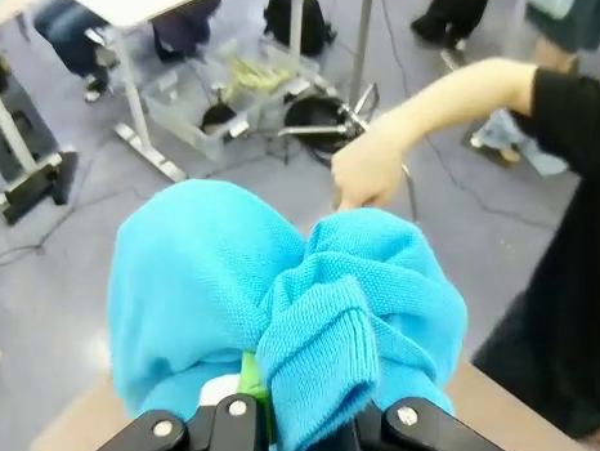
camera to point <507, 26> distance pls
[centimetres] Depth: 295.0 centimetres.
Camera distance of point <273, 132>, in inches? Roughly 87.2 inches.
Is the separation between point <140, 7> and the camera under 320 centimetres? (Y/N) Y.
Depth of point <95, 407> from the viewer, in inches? I'd say 25.8 inches.
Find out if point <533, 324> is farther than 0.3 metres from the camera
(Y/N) Y.
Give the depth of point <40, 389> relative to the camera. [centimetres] Point <40, 389> sits about 146.1 centimetres away.
